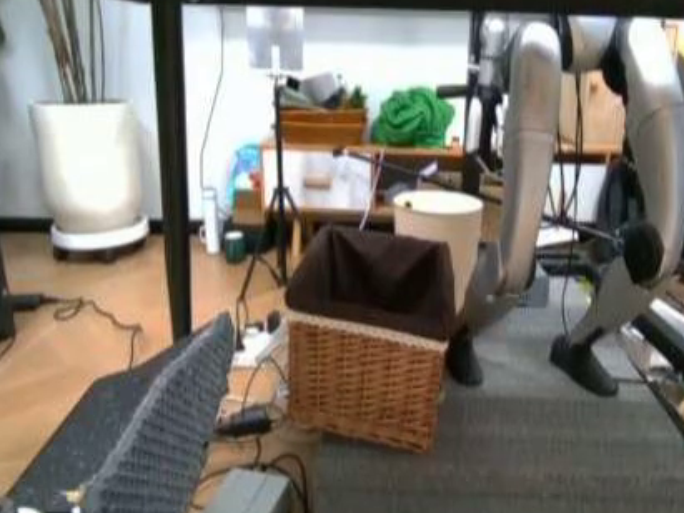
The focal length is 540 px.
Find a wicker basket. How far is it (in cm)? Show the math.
Pixel: (366, 383)
Edge pixels: (290, 367), (439, 397)
Span in the image = √((439 − 290)² + (397 − 367)²) = 152 px
True span ≈ 28.7 cm
Distance = focal length × true span / span in the image = 540 × 28.7 / 152 = 102.0 cm
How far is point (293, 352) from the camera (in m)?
1.020
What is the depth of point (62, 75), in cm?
222.2
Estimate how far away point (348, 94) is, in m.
2.365
